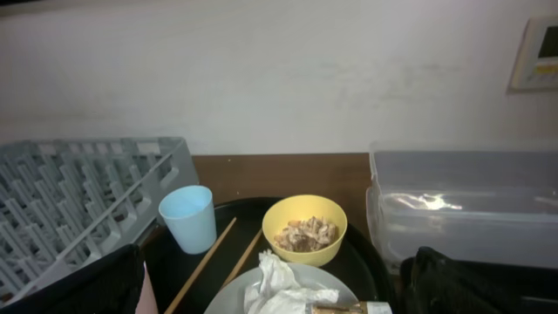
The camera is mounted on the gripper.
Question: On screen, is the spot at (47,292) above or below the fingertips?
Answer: Below

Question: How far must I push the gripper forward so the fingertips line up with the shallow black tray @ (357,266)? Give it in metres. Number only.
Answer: 0.21

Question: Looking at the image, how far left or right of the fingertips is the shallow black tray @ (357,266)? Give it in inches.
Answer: right by 4

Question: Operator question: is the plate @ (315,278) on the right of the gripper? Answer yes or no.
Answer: Yes

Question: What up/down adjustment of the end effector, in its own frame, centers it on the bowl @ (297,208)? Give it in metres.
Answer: down by 0.19

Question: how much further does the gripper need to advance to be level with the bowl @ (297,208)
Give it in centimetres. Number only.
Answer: 31

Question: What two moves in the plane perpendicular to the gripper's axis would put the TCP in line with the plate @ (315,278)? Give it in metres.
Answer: right by 0.05; down by 0.22

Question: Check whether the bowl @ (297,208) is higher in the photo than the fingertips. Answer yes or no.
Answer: Yes

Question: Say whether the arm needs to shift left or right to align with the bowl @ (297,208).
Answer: right

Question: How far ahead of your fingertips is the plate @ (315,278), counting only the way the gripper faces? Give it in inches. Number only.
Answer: 8

